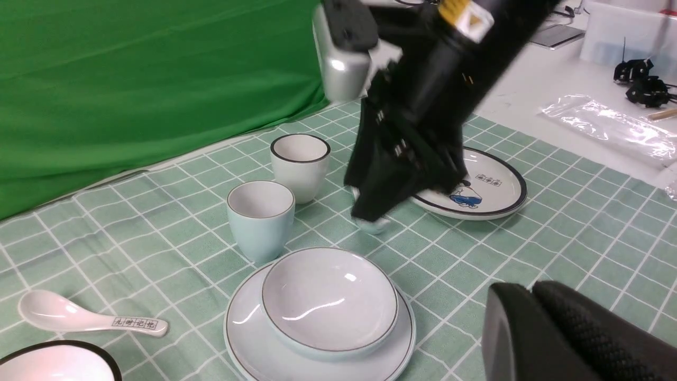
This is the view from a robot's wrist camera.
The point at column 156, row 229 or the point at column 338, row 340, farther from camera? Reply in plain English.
The point at column 156, row 229.
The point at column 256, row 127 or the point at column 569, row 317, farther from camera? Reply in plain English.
The point at column 256, row 127.
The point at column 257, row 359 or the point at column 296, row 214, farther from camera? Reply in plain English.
The point at column 296, row 214.
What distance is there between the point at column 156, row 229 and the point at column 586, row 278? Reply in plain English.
About 51.0 cm, straight-line.
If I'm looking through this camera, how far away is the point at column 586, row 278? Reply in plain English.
Maybe 55.9 cm.
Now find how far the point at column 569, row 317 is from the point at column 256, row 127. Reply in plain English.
I get 74.2 cm.
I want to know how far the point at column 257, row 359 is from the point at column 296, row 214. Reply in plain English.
~23.3 cm
